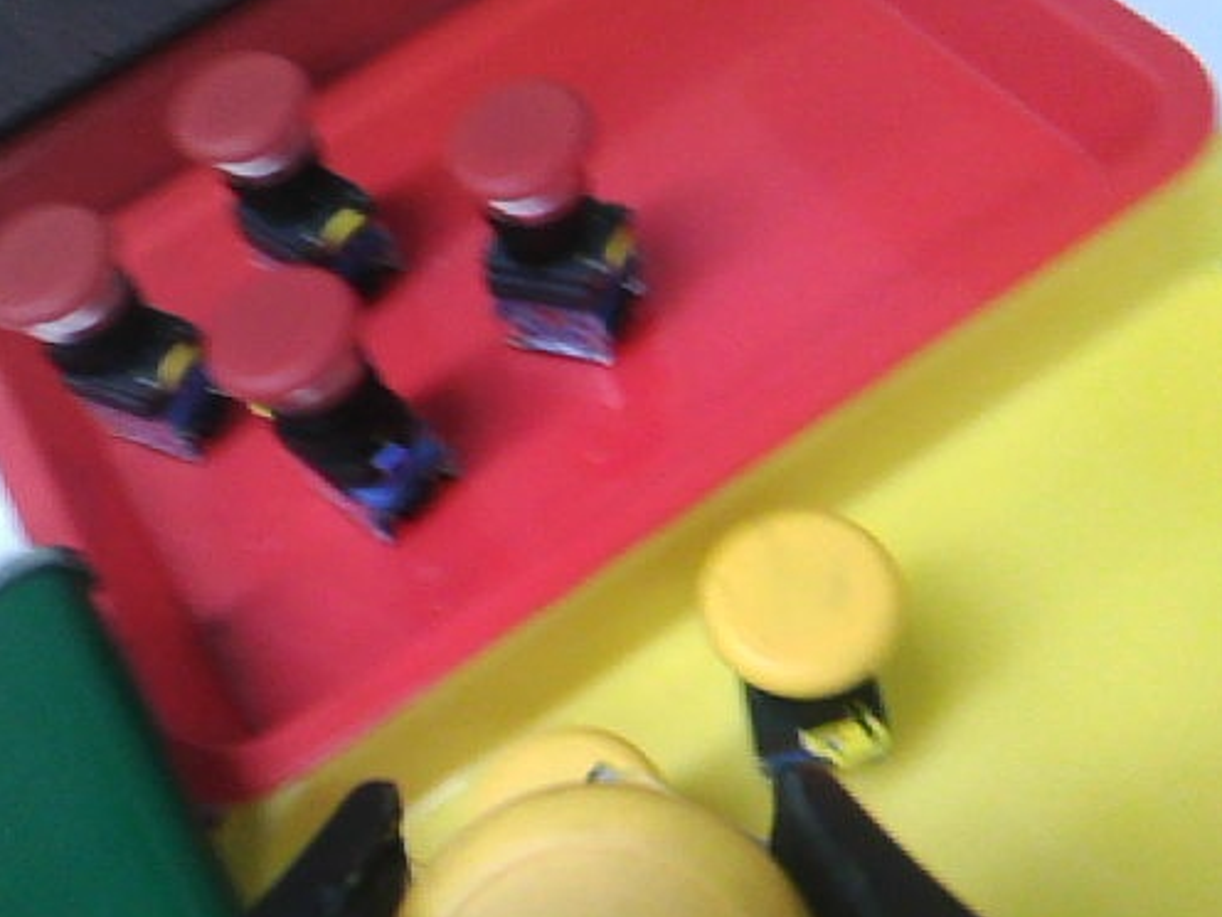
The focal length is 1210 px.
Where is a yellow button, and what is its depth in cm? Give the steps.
Pixel: (801, 592)
Edge pixels: (700, 605), (900, 605)
Size in pixels = 900 - 700 = 200 px
True size ~ 3.7 cm
Distance = focal length * true size / size in pixels = 1210 * 3.7 / 200 = 22.4 cm
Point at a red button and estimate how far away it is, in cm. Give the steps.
Pixel: (282, 338)
Edge pixels: (208, 340), (353, 340)
Size in pixels = 353 - 208 = 145 px
True size ~ 3.5 cm
Distance = focal length * true size / size in pixels = 1210 * 3.5 / 145 = 29.2 cm
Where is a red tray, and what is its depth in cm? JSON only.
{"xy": [846, 158], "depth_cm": 37.2}
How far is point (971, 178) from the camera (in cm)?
35.9
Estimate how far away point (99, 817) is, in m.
0.245
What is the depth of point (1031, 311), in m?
0.313
